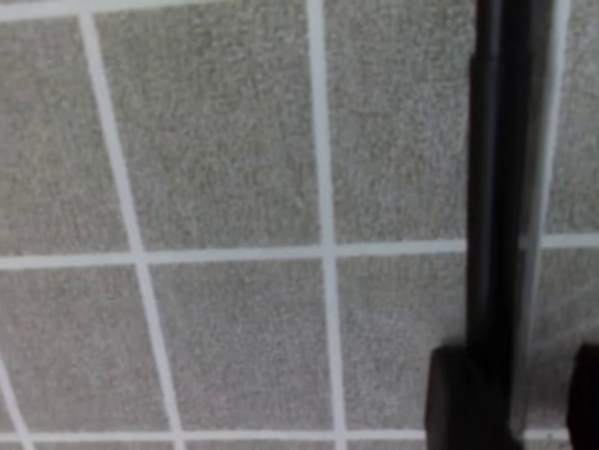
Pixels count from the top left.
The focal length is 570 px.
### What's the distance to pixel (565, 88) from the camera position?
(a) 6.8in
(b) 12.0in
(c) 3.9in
(c)

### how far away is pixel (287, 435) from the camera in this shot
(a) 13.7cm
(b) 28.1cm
(a)

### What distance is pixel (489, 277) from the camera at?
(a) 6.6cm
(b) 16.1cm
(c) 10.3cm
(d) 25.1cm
(c)

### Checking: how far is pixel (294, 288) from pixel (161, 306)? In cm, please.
3.0cm

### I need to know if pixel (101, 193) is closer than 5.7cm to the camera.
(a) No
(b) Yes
(a)

